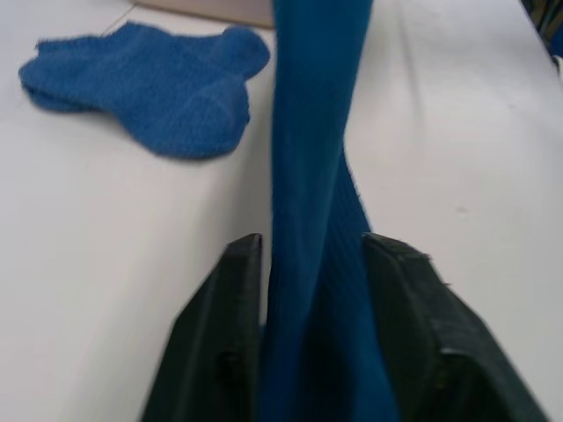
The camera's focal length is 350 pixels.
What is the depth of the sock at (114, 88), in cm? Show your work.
True span ≈ 14.0 cm
Edges: (26, 86), (247, 93)
Span in the image = sqrt((247 - 26)^2 + (93 - 86)^2) = 221 px
Depth = focal length * true span / span in the image = 350 * 14.0 / 221 = 22.2 cm
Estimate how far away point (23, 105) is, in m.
0.230
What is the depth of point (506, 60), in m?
0.302
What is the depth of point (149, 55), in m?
0.229
